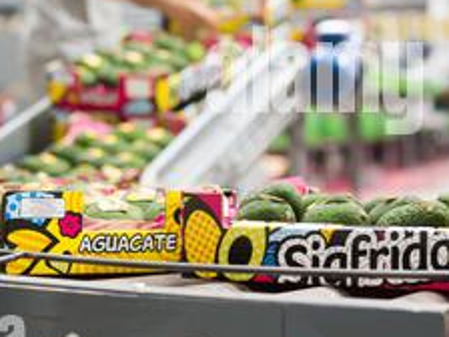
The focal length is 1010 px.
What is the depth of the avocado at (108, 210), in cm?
135.7
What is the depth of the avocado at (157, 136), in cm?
252.5
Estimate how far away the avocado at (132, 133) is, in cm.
252.9
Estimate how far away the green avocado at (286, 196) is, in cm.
127.1
